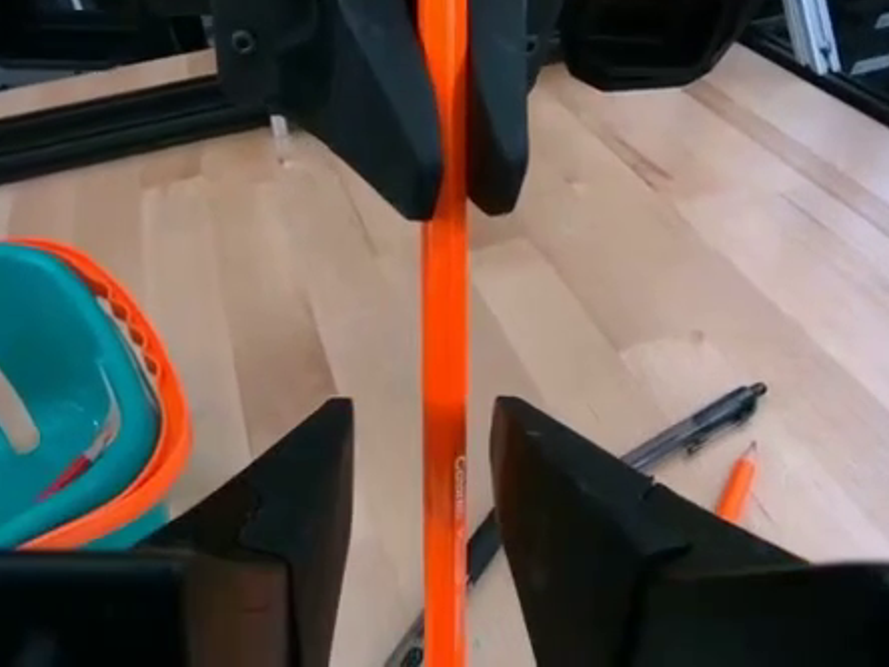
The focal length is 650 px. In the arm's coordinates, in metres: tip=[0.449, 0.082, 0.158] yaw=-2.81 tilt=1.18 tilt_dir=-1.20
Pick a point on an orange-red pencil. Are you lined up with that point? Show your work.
Orange-red pencil: at (441, 327)
Going straight down, the gripper lands at: (426, 425)
Gap right in the picture: about 0.004 m
Gap up in the picture: about 0.009 m
Picture right, in the arm's axes = (cos(yaw), sin(yaw)) = (cos(-2.81), sin(-2.81)) = (-0.946, -0.326)
Picture up, in the arm's axes = (-sin(yaw), cos(yaw)) = (0.326, -0.946)
Move = gap right * picture right + gap up * picture up = 0.004 * (-0.946, -0.326) + 0.009 * (0.326, -0.946) = (-0.001, -0.010) m
Target = tip + move = (0.449, 0.082) + (-0.001, -0.010) = (0.448, 0.072) m
Distance to move = sqrt((-0.001)^2 + (-0.010)^2) = 0.010 m
Lined up (within 0.02 m)? 0.010 < 0.02, so yes
